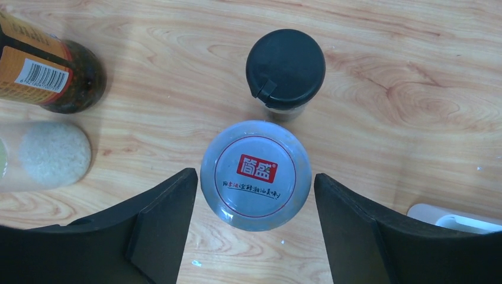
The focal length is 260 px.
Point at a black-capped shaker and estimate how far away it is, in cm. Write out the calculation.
Location: (286, 67)
Endpoints: (254, 97), (318, 44)
Apparent size = sqrt((318 - 254)^2 + (97 - 44)^2) = 83 px
True size ≈ 4.2 cm
Distance = focal length * true size / apparent size = 260 * 4.2 / 83 = 13.2 cm
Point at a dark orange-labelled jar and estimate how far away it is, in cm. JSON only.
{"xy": [50, 74], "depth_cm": 18.5}
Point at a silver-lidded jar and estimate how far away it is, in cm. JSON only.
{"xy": [256, 195], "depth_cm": 13.8}
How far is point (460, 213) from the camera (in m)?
0.19
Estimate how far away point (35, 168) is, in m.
0.19
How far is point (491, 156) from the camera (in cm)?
21.9
